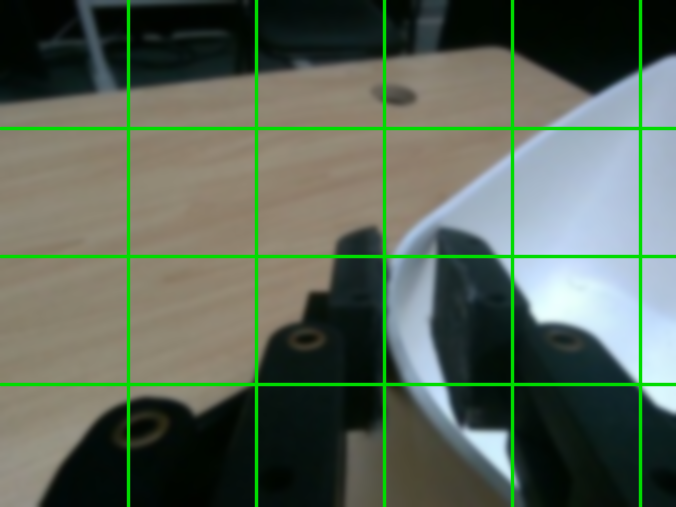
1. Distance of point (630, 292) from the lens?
25.7 cm.
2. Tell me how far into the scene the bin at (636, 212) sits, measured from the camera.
24.5 cm.
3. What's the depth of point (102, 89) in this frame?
162.6 cm.
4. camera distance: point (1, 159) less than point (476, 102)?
Yep.
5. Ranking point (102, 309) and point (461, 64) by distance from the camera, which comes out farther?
Point (461, 64).
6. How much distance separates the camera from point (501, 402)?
7.7 cm.
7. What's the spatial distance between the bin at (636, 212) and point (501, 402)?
22.3 cm.
